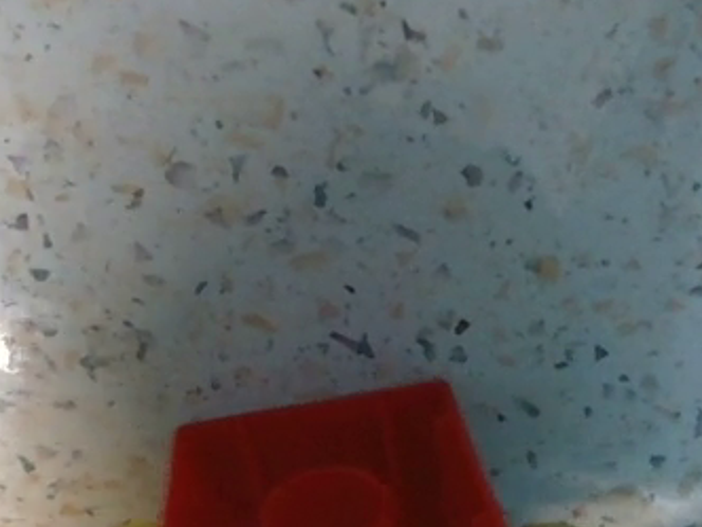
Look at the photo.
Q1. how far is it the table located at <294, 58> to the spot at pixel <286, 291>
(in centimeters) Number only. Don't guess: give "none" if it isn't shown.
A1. 2.5

